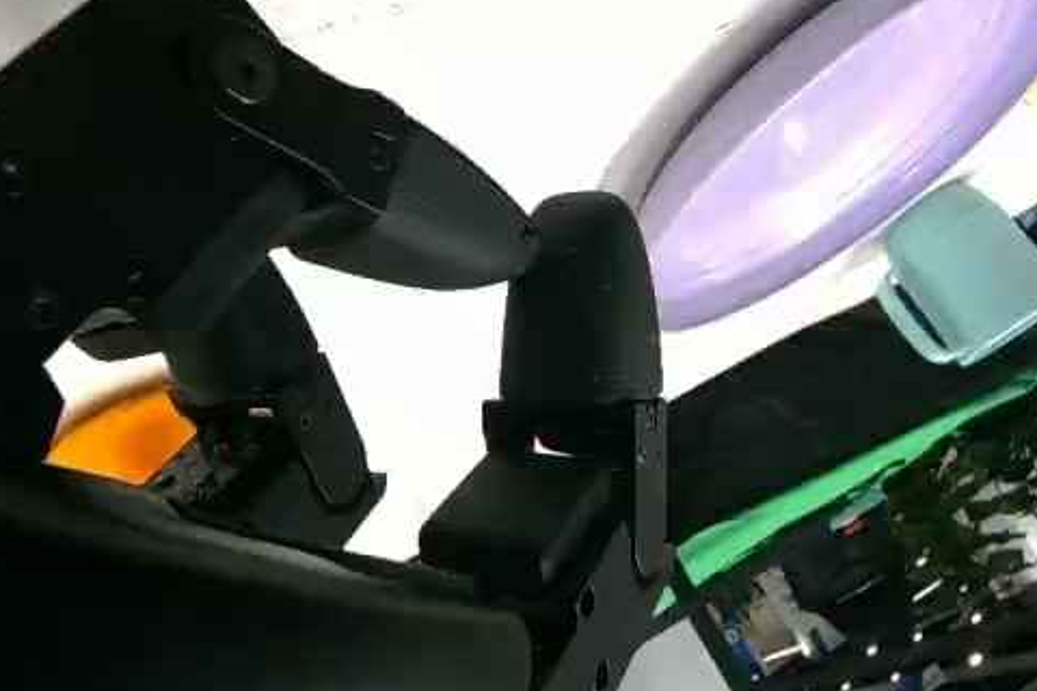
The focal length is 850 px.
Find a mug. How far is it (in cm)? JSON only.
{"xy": [962, 281], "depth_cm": 49.9}
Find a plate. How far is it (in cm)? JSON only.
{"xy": [865, 96], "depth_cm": 32.8}
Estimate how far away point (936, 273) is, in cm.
50.8
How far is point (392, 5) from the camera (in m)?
0.167
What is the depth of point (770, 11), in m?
0.241
